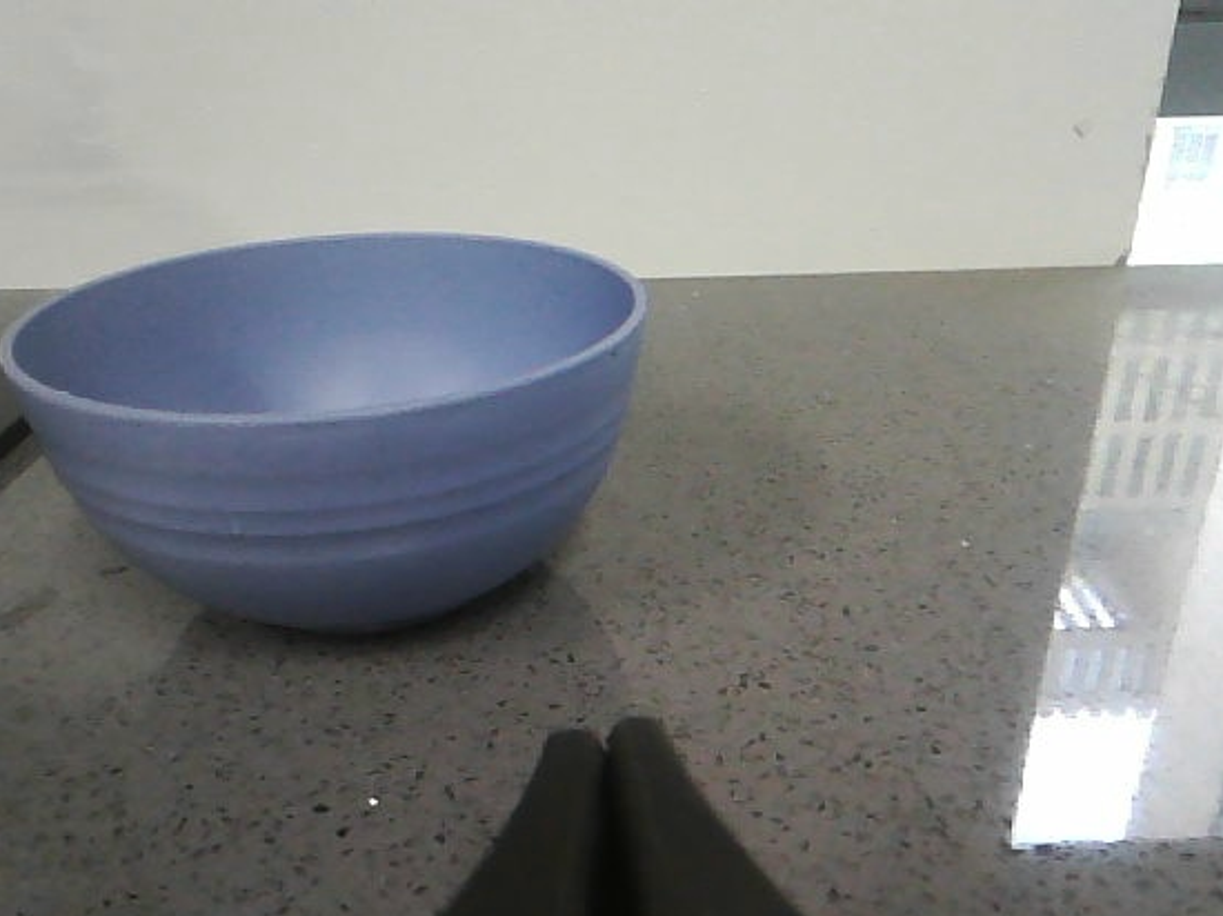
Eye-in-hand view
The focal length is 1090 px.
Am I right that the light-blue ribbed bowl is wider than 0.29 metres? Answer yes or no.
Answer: No
